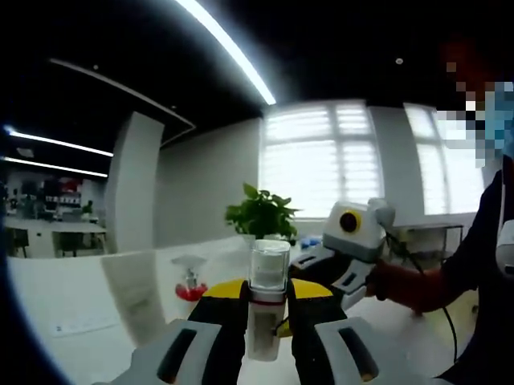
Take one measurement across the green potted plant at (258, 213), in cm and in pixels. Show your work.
True size ≈ 31.4 cm
Endpoints: (233, 205), (291, 225)
Size in the image = √((291 - 233)² + (225 - 205)²) = 61 px
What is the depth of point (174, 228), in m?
3.091
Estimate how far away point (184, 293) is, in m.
0.169
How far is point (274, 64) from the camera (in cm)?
174.5
